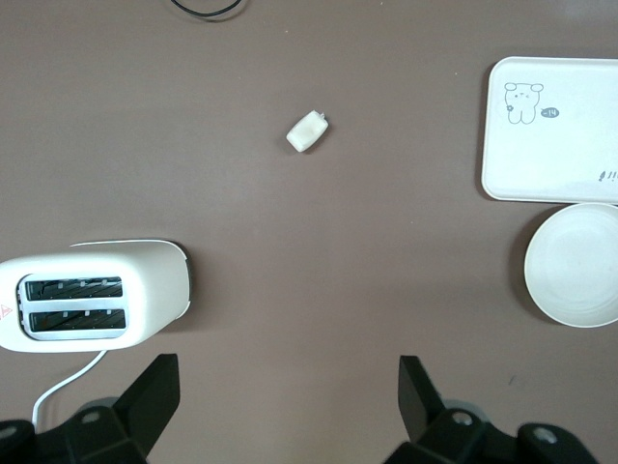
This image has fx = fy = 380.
Q1. How far off is pixel x=276, y=256 from whoever took this picture in millimeters? Digits only.
A1. 624

Q2. how far the plate at x=576, y=276 from pixel x=567, y=134
I need it in millimeters. Digits only.
A2. 230

Q3. i need the depth for pixel x=182, y=318
I need it in millimeters. Digits only.
A3. 637

Q4. Identify the one closer to the camera: the plate at x=576, y=276 or pixel x=152, y=316.
A4. pixel x=152, y=316

Q5. Depth to pixel x=507, y=339, please. I need it in millimeters. Digits only.
A5. 621

Q6. How far back from the lens is the bun at x=307, y=131 in millimeters? Digits only.
A6. 584

Q7. distance camera pixel x=587, y=327
I need it in millimeters. Digits only.
A7. 595

